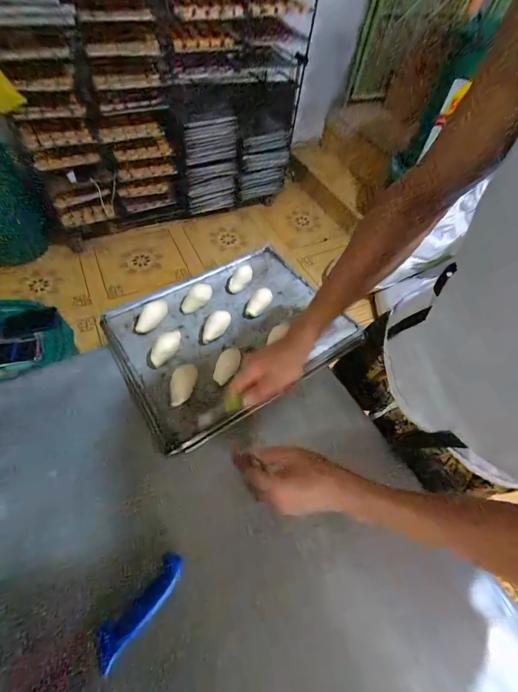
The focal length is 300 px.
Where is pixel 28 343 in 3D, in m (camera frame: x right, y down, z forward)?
(-0.704, -0.008, 0.873)

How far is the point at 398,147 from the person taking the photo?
228.7 cm

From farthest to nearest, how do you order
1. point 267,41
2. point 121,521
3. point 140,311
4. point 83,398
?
1. point 267,41
2. point 140,311
3. point 83,398
4. point 121,521

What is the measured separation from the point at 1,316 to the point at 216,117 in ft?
4.638

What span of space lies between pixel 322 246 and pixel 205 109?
102.4 centimetres

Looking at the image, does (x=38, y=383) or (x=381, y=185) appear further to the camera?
(x=381, y=185)

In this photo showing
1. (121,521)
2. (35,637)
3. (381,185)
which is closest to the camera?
(35,637)

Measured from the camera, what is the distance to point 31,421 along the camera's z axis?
51.3 cm

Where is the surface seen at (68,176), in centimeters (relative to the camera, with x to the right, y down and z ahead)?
(-96.6, -85.7, 147.9)

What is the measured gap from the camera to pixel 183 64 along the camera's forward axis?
4.279 feet

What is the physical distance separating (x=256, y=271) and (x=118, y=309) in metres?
0.319

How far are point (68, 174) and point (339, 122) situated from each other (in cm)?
182.5

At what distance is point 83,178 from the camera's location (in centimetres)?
153.0

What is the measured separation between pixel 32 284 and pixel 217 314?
1.523 m

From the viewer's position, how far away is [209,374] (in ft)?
1.796

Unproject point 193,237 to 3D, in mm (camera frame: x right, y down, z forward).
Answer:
(-415, -678, 1865)

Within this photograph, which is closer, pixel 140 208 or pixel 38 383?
pixel 38 383

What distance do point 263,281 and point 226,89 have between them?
4.875 ft

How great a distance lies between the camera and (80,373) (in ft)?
1.865

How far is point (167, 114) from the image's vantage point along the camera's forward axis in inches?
55.54

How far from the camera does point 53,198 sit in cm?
153.0

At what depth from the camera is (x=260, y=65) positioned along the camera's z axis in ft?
5.393
